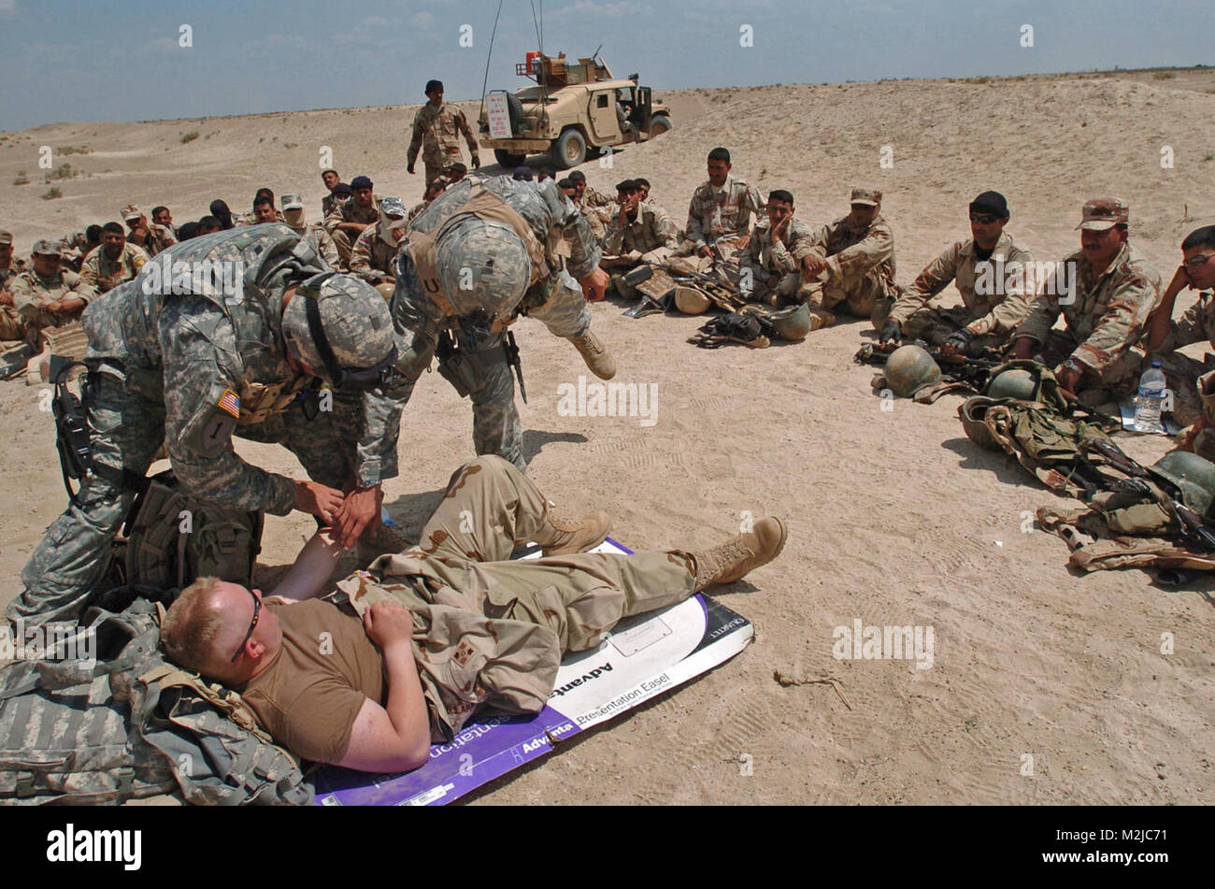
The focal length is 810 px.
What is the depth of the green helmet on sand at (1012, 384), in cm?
496.5
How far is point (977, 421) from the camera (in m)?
4.793
